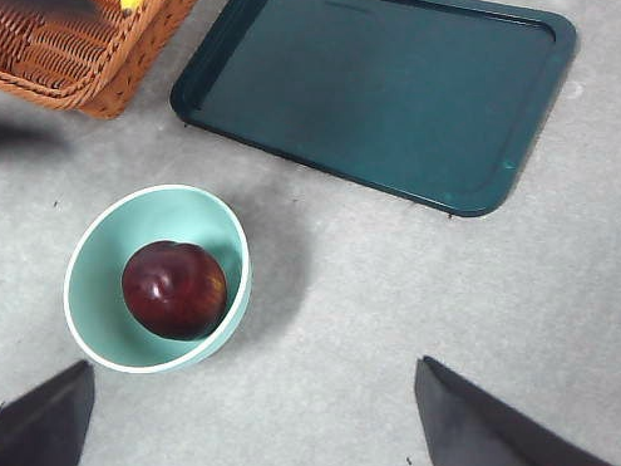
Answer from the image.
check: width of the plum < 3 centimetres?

no

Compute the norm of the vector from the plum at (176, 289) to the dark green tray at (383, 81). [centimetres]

roughly 21.8 centimetres

